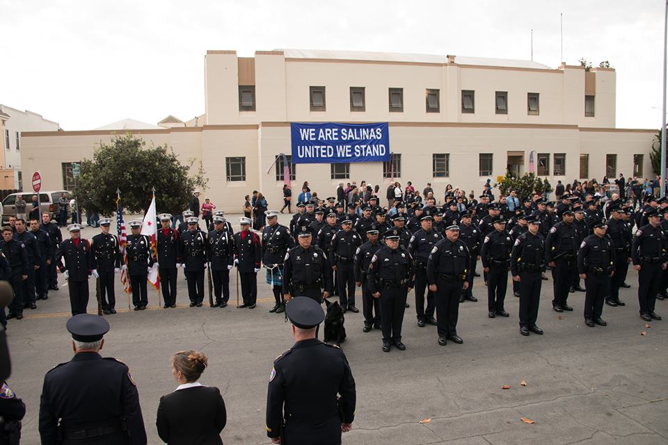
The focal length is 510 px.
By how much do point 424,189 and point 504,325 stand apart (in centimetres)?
2443

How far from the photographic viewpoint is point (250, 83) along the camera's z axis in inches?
1431

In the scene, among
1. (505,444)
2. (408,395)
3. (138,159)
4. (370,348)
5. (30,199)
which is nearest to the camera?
(505,444)

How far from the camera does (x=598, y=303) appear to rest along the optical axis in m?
9.59

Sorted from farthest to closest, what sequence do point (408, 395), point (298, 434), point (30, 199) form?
1. point (30, 199)
2. point (408, 395)
3. point (298, 434)

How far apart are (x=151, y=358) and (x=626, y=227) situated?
35.3 ft

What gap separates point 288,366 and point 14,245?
31.5 feet

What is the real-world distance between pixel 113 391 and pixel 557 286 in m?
9.50

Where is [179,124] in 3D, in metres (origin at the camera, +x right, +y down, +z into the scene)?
(-18.32, -11.65, 60.06)

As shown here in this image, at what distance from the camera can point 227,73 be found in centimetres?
3578

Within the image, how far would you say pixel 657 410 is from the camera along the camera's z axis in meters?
6.16

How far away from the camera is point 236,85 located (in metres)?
36.0

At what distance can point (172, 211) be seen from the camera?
17.2 metres

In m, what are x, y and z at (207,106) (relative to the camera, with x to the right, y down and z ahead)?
(-9.12, -8.37, 36.47)

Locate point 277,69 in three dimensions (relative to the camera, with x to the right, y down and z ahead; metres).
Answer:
(-4.02, -10.97, 36.47)

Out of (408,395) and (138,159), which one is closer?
(408,395)

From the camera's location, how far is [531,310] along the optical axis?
30.2 feet

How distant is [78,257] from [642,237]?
1165 cm

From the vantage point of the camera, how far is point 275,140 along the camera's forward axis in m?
31.3

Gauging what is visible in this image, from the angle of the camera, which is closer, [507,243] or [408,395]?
[408,395]

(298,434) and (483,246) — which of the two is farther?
(483,246)

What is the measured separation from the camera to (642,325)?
31.7ft

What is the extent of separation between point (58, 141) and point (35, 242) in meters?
25.1
